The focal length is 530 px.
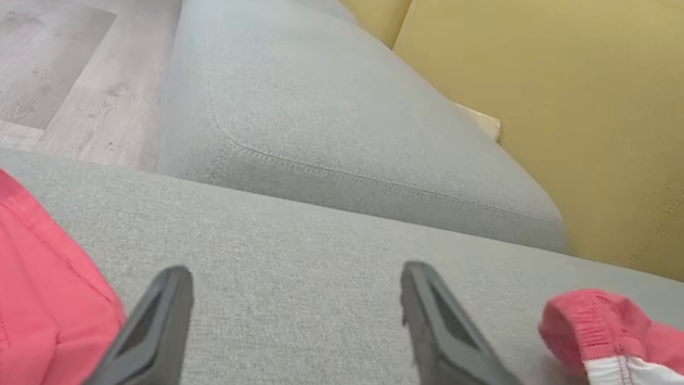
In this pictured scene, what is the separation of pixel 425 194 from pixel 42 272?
1.692 feet

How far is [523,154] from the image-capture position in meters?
1.020

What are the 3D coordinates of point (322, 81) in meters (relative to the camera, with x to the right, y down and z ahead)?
(-0.032, -0.171, 0.839)

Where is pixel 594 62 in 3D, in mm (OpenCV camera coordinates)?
(412, -212, 921)

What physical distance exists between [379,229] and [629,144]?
21.10 inches

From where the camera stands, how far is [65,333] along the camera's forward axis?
202 millimetres

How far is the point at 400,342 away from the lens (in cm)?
30.4

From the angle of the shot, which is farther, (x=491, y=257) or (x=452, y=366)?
(x=491, y=257)

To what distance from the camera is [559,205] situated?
2.949 ft

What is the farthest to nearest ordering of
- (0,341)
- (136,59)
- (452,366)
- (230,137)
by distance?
(136,59) > (230,137) > (0,341) > (452,366)

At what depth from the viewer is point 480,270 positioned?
439mm

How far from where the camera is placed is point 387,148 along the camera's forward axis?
71.9 cm

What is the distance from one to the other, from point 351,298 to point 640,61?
719mm

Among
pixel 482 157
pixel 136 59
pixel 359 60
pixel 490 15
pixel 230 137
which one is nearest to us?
pixel 230 137

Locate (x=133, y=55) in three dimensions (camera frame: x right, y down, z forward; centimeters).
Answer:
(-71.9, -47.3, 180.7)

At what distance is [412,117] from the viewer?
0.850m

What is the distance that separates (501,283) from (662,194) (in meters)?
0.456

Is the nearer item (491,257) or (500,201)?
(491,257)

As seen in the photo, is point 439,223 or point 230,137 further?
point 439,223

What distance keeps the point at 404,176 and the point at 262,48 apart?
1.261 ft

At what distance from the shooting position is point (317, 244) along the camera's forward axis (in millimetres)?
380

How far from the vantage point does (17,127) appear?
111.1cm

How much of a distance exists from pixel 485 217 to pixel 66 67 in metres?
1.311
